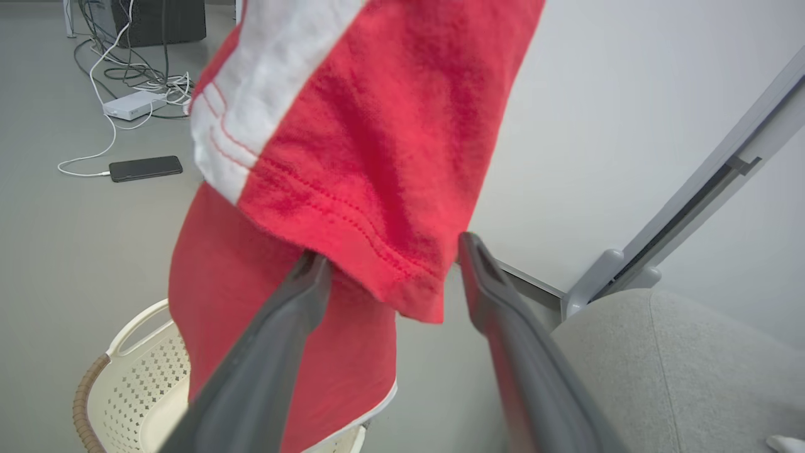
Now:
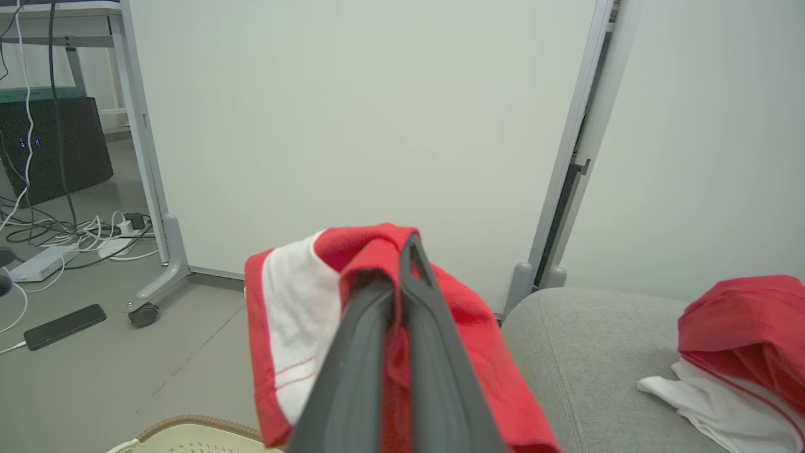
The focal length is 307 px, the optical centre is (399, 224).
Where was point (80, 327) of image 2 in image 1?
[158, 173]
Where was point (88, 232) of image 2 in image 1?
[177, 86]
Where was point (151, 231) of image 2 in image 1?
hidden
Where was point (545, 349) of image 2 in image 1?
[652, 357]
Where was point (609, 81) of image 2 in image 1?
out of view
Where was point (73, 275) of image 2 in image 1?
[158, 123]
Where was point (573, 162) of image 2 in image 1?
[737, 156]
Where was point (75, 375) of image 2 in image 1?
[147, 216]
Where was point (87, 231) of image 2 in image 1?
[176, 85]
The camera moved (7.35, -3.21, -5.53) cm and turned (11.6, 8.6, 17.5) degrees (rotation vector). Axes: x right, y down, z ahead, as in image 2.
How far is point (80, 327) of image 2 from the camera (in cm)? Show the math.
Same point in image 1: (158, 173)
Lens distortion: too large to triangulate
Estimated depth: about 73.2 cm
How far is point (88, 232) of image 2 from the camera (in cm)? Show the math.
Same point in image 1: (177, 86)
Lens distortion: too large to triangulate
Estimated depth: about 111.7 cm
